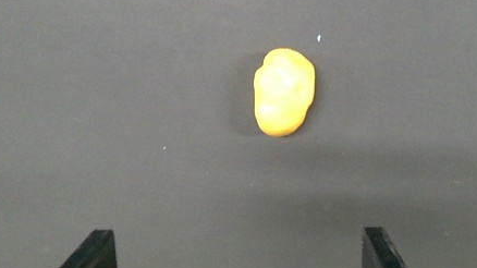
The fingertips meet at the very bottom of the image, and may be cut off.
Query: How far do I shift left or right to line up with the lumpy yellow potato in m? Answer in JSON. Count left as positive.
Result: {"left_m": -0.027}
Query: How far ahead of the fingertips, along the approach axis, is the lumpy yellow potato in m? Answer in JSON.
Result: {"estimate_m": 0.270}
